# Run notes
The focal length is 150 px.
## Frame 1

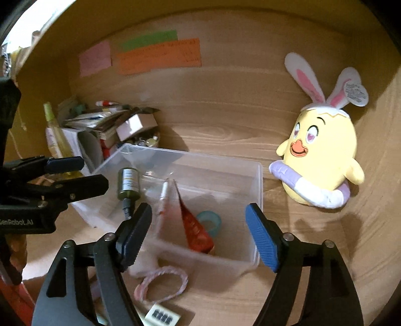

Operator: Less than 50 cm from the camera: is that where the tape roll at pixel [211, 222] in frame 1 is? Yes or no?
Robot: Yes.
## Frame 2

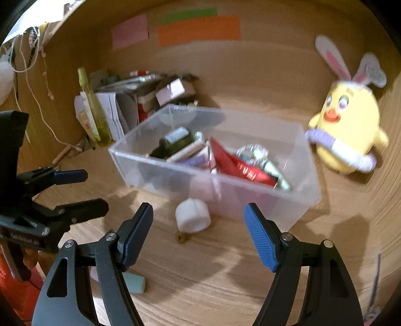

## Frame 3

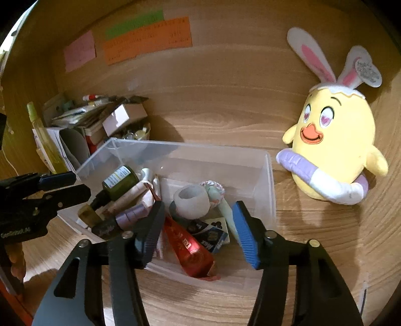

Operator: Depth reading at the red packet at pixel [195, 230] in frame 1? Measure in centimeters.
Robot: 16.5 cm.
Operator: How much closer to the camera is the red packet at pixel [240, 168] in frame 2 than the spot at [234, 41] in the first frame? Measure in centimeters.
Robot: 4.2 cm.
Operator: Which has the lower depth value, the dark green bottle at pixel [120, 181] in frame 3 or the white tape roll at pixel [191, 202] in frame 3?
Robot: The white tape roll.
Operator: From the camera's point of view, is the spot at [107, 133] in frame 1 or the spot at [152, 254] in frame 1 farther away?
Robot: The spot at [107, 133] in frame 1.
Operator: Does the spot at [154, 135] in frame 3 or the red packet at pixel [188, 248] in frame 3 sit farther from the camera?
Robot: The spot at [154, 135] in frame 3.
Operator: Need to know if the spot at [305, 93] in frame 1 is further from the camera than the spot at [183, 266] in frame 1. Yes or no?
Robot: Yes.
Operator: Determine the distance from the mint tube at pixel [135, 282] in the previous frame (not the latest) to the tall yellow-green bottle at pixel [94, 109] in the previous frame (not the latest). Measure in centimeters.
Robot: 36.4 cm.
